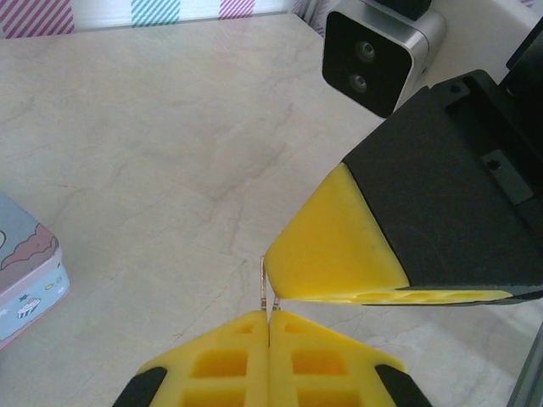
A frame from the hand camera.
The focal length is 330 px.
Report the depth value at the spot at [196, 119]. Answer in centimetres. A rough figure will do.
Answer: About 45 centimetres from the camera.
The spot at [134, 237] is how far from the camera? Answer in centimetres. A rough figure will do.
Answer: Its depth is about 33 centimetres.
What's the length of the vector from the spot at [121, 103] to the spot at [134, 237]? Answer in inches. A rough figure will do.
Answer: Straight line: 8 inches.
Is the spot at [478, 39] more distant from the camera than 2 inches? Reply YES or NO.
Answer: YES
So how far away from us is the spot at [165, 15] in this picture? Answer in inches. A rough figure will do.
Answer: I'd estimate 22 inches.
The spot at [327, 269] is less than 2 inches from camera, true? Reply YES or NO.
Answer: NO
